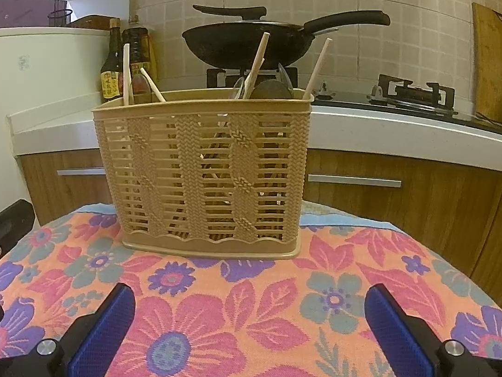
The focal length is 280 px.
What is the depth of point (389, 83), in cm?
61.1
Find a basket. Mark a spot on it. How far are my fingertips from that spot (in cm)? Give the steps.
Where the fingertips would meet: pixel (254, 289), depth ≈ 12.9 cm
Basket: pixel (205, 174), depth ≈ 22.6 cm
Ahead = object depth - fingertip depth = 22.6 - 12.9 = 9.7 cm
Right of the fingertips ≈ -3.9 cm
Down from the fingertips ≈ -6.6 cm
Straight-line distance = sqrt(ahead^2 + right^2 + down^2) = sqrt(9.7^2 + (-3.9)^2 + (-6.6)^2) = 12.4 cm
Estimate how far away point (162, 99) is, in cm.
25.4
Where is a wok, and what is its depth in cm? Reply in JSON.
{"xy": [221, 44], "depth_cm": 51.7}
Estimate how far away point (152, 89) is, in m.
0.255
